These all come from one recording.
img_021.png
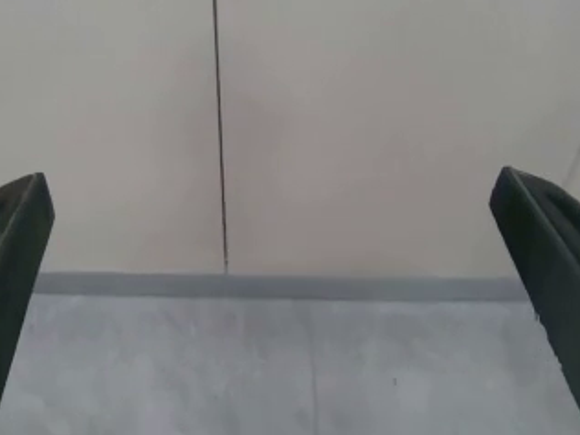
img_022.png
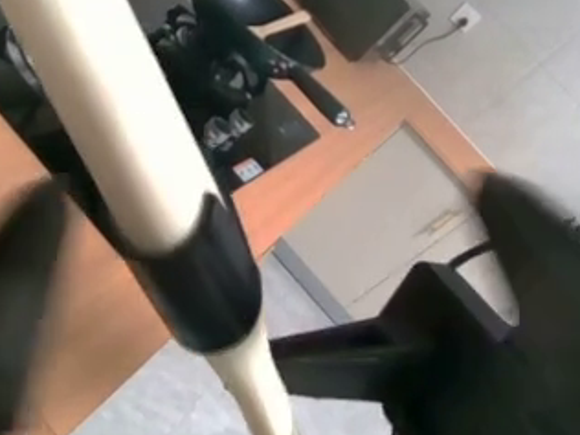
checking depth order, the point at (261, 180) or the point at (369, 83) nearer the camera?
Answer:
the point at (261, 180)
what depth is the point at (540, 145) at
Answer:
about 185.3cm
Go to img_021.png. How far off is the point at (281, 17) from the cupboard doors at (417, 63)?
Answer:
about 15.3cm
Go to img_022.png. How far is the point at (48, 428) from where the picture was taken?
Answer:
about 41.4cm
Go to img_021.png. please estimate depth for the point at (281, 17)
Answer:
about 59.3cm
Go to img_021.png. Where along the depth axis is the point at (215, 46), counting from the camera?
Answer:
about 61.1cm
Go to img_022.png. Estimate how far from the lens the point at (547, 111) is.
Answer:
about 181.5cm
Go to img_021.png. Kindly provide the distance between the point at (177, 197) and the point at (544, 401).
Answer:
about 59.4cm
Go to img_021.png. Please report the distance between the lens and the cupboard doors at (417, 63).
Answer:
about 64.2cm
